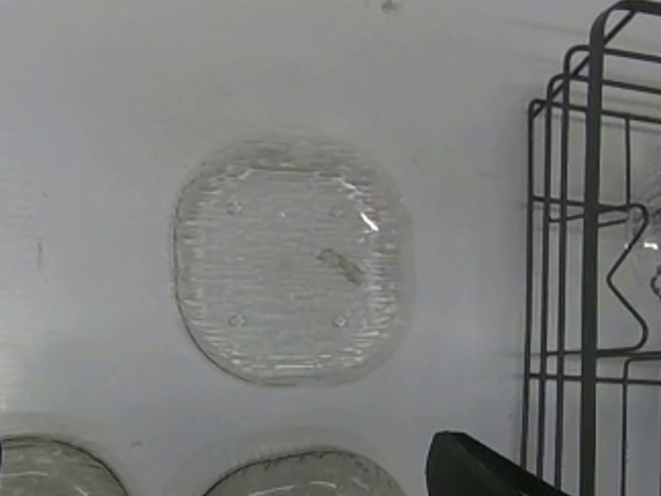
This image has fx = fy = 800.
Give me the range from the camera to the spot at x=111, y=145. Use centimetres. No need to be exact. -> 45 cm
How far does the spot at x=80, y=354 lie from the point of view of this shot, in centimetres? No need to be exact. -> 42 cm
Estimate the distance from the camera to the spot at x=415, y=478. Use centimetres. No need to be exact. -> 48 cm
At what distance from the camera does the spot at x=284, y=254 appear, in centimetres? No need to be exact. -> 47 cm
